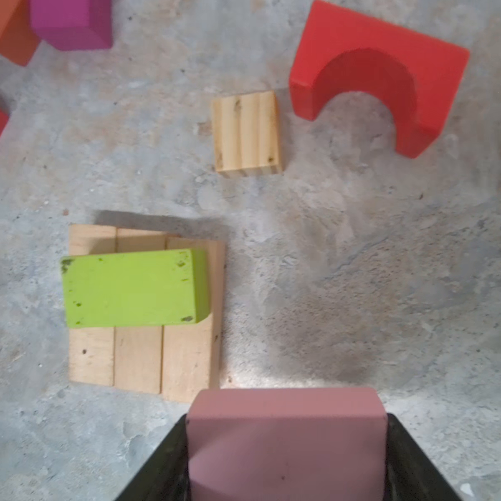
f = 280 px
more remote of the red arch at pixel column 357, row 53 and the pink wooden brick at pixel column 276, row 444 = red arch
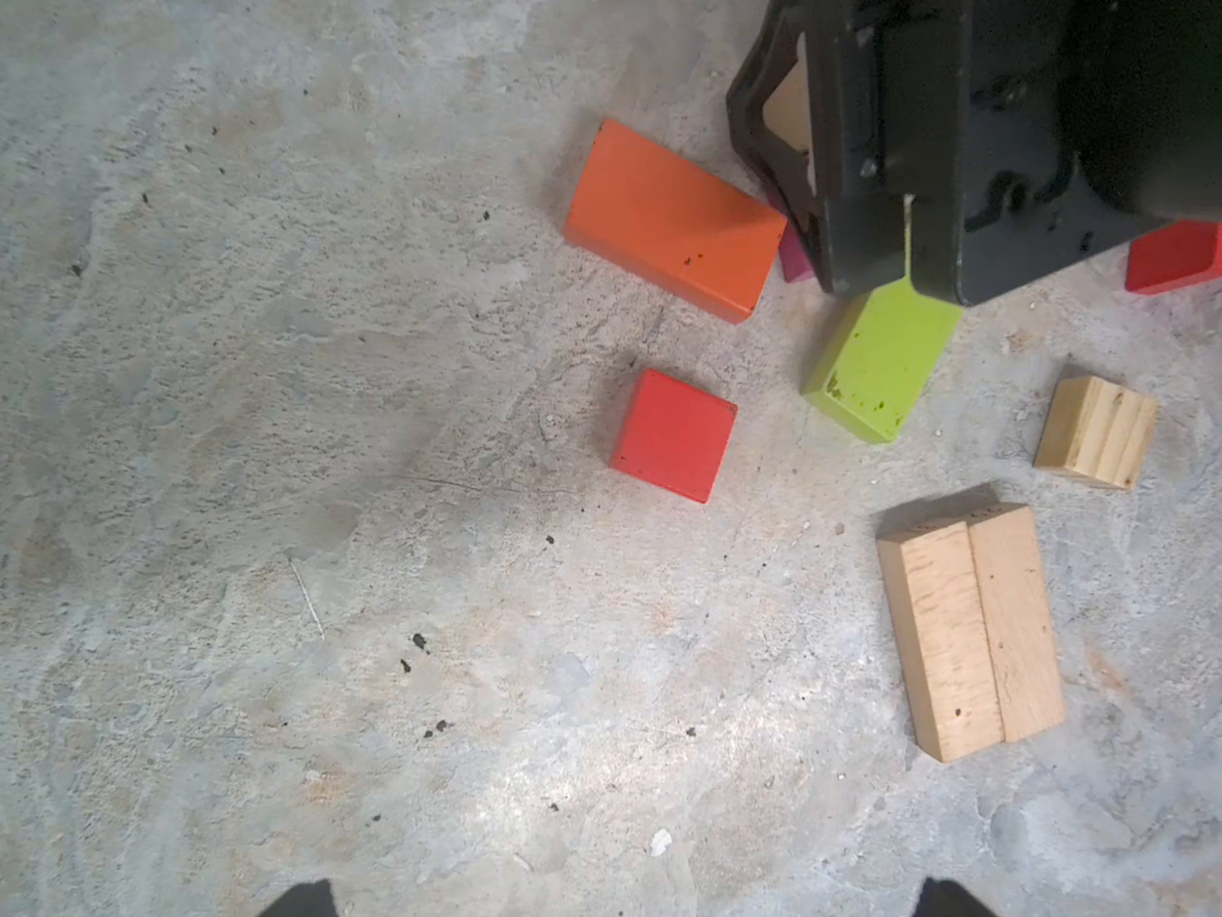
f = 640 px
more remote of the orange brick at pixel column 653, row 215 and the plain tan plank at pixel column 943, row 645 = plain tan plank
